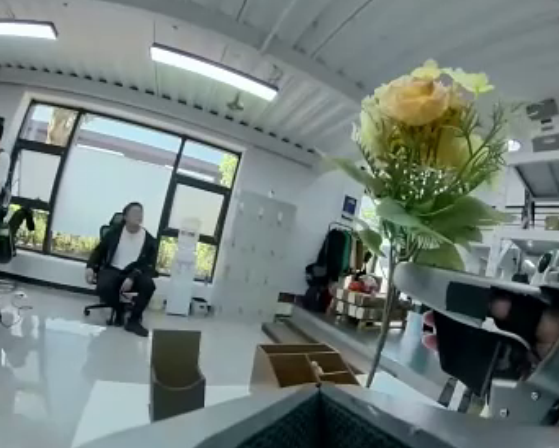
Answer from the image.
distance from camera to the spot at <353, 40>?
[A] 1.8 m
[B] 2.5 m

A

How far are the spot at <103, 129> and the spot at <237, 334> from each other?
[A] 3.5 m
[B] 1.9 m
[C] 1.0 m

A

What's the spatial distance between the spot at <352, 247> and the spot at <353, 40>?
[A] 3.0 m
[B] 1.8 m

A

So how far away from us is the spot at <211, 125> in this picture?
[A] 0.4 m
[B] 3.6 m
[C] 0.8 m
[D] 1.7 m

B

